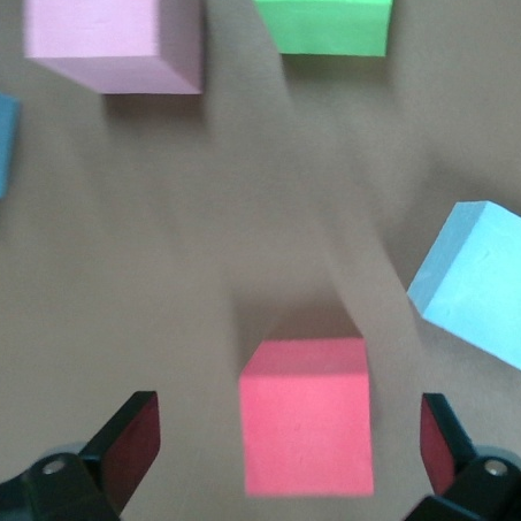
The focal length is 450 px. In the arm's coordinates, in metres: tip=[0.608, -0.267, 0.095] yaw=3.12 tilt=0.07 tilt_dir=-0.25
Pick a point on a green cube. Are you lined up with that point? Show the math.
Green cube: pixel (323, 9)
Spot straight below the gripper: (302, 376)
Error right in the picture ~ 0.011 m
Error up in the picture ~ 0.166 m
Picture right, in the arm's axes = (cos(yaw), sin(yaw)) = (cos(3.12), sin(3.12)) = (-1.000, 0.022)
Picture up, in the arm's axes = (-sin(yaw), cos(yaw)) = (-0.022, -1.000)
Move = error right * picture right + error up * picture up = 0.011 * (-1.000, 0.022) + 0.166 * (-0.022, -1.000) = (-0.015, -0.166) m
New position = tip + move = (0.608, -0.267) + (-0.015, -0.166) = (0.593, -0.433) m
Distance to move = sqrt((-0.015)**2 + (-0.166)**2) = 0.167 m
Lined up (within 0.02 m)? 0.167 >= 0.02, so no
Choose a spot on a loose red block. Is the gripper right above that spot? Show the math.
Loose red block: pixel (304, 414)
Spot straight below the gripper: (302, 376)
Error right in the picture ~ 0.000 m
Error up in the picture ~ -0.017 m
Picture right, in the arm's axes = (cos(yaw), sin(yaw)) = (cos(3.12), sin(3.12)) = (-1.000, 0.022)
Picture up, in the arm's axes = (-sin(yaw), cos(yaw)) = (-0.022, -1.000)
Move = error right * picture right + error up * picture up = 0.000 * (-1.000, 0.022) + (-0.017) * (-0.022, -1.000) = (0.000, 0.017) m
New position = tip + move = (0.608, -0.267) + (0.000, 0.017) = (0.608, -0.250) m
Distance to move = sqrt(0.000**2 + 0.017**2) = 0.017 m
Lined up (within 0.02 m)? 0.017 < 0.02, so yes
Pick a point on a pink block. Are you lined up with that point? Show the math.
Pink block: pixel (114, 25)
Spot straight below the gripper: (302, 376)
Error right in the picture ~ -0.084 m
Error up in the picture ~ 0.162 m
Picture right, in the arm's axes = (cos(yaw), sin(yaw)) = (cos(3.12), sin(3.12)) = (-1.000, 0.022)
Picture up, in the arm's axes = (-sin(yaw), cos(yaw)) = (-0.022, -1.000)
Move = error right * picture right + error up * picture up = -0.084 * (-1.000, 0.022) + 0.162 * (-0.022, -1.000) = (0.080, -0.164) m
New position = tip + move = (0.608, -0.267) + (0.080, -0.164) = (0.688, -0.431) m
Distance to move = sqrt(0.080**2 + (-0.164)**2) = 0.182 m
Lined up (within 0.02 m)? 0.182 >= 0.02, so no
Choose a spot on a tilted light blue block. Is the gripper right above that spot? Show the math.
Tilted light blue block: pixel (508, 285)
Spot straight below the gripper: (302, 376)
Error right in the picture ~ 0.091 m
Error up in the picture ~ 0.043 m
Picture right, in the arm's axes = (cos(yaw), sin(yaw)) = (cos(3.12), sin(3.12)) = (-1.000, 0.022)
Picture up, in the arm's axes = (-sin(yaw), cos(yaw)) = (-0.022, -1.000)
Move = error right * picture right + error up * picture up = 0.091 * (-1.000, 0.022) + 0.043 * (-0.022, -1.000) = (-0.092, -0.041) m
New position = tip + move = (0.608, -0.267) + (-0.092, -0.041) = (0.516, -0.308) m
Distance to move = sqrt((-0.092)**2 + (-0.041)**2) = 0.101 m
Lined up (within 0.02 m)? 0.101 >= 0.02, so no
